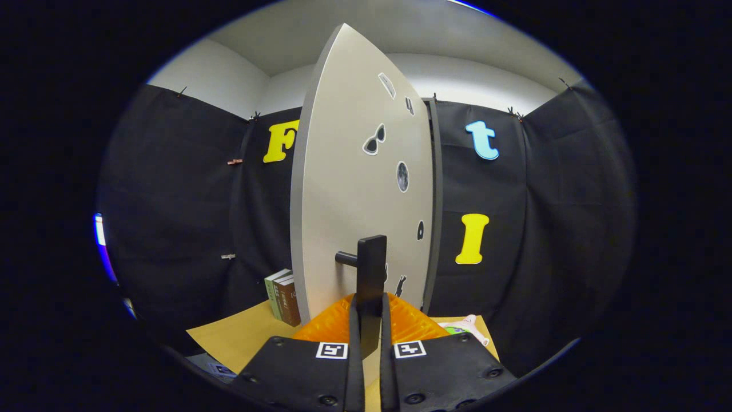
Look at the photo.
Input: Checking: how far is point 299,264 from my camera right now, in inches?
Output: 4.4 inches
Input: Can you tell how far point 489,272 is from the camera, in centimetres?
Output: 78.1 centimetres
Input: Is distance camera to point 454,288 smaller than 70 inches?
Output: yes
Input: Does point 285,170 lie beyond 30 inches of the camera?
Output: yes
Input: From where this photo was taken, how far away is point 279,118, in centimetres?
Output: 96.2 centimetres
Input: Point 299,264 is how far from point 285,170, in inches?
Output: 39.0 inches
